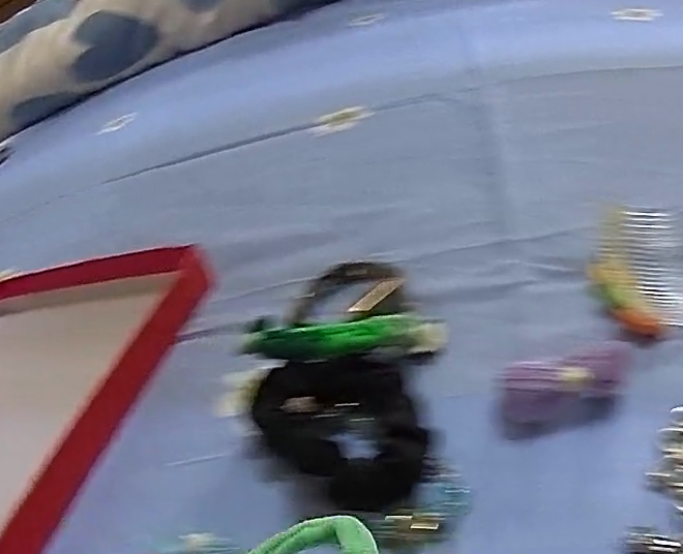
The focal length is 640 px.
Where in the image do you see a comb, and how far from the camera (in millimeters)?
(642, 282), 277 millimeters

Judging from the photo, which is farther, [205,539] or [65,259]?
[65,259]

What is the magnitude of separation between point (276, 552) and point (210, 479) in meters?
0.128

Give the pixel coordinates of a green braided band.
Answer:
(342, 339)

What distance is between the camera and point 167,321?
332 mm

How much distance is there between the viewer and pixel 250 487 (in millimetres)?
240

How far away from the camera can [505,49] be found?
0.559 meters

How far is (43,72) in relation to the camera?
892 mm

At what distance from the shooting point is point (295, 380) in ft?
0.839

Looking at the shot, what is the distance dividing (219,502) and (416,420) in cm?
8.6

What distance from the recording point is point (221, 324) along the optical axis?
343mm

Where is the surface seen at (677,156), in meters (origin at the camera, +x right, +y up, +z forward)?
(0.207, 0.086, 0.355)

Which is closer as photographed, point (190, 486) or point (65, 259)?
point (190, 486)

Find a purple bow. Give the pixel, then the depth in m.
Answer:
[569, 386], 0.219 m

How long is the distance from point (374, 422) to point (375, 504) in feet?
0.100

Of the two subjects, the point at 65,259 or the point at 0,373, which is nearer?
the point at 0,373

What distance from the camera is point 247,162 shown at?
510mm

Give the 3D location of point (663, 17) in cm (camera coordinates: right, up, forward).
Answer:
(33.2, 28.7, 56.2)

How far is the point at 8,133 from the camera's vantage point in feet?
3.027

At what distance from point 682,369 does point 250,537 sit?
18.4 cm
